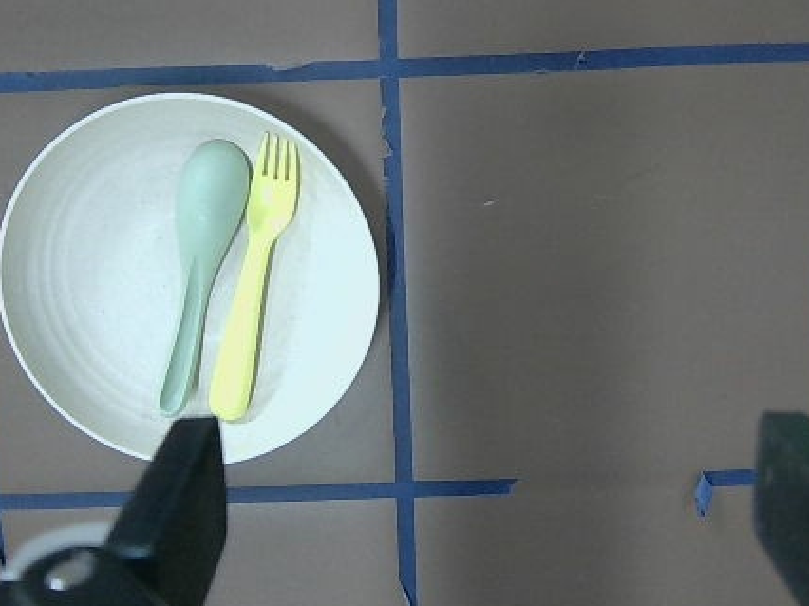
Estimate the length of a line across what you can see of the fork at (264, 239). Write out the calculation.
Actual size ~ 15.6 cm
Opposite edges: (228, 420), (284, 139)
Apparent size = sqrt((284 - 228)**2 + (420 - 139)**2) = 287 px
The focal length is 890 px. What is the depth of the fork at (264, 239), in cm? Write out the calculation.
Depth = focal length * actual size / apparent size = 890 * 15.6 / 287 = 48.4 cm
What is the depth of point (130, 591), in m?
0.10
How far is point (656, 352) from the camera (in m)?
0.49
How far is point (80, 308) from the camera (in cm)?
48.6
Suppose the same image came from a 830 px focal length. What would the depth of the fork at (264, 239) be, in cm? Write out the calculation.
Depth = focal length * actual size / apparent size = 830 * 15.6 / 287 = 45.1 cm
